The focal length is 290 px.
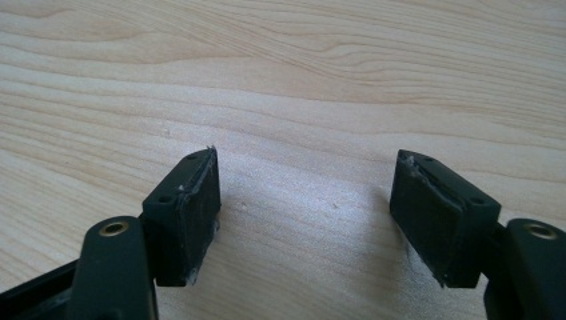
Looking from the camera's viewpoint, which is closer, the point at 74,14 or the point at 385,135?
the point at 385,135

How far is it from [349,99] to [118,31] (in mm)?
125

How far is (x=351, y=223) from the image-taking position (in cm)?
10.3

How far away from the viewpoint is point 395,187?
0.092 m

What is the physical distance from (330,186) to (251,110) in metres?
0.048

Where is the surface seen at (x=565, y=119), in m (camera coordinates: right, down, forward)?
(0.122, -0.017, 0.124)

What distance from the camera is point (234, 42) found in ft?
0.484

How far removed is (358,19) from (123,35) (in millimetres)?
125

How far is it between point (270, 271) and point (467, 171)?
85 mm

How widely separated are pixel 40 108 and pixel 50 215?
0.054 m

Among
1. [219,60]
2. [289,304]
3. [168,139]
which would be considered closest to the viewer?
[289,304]

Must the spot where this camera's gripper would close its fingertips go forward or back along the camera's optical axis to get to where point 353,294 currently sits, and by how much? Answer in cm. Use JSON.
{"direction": "back", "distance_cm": 2.0}

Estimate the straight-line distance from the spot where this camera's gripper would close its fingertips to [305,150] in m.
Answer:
0.012

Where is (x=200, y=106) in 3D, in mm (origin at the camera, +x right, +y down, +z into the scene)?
(-36, -24, 128)

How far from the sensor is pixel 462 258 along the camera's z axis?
65 mm

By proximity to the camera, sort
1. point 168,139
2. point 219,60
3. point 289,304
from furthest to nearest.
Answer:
point 219,60, point 168,139, point 289,304

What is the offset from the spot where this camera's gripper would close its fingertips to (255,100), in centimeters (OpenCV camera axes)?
(-2.1, -3.3, 1.7)

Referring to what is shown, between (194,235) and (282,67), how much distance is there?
3.78 inches

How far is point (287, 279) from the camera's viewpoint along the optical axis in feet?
0.311

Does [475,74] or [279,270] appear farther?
[475,74]

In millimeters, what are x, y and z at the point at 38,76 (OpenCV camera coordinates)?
(-116, -40, 137)

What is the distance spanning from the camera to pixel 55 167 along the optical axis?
114 mm

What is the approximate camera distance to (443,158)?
11.6cm

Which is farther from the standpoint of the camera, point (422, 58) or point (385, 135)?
point (422, 58)

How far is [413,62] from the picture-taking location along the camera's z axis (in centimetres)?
14.1

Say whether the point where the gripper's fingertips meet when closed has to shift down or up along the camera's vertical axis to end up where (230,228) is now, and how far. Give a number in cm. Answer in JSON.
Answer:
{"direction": "down", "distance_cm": 1.8}

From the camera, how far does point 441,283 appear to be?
0.225ft
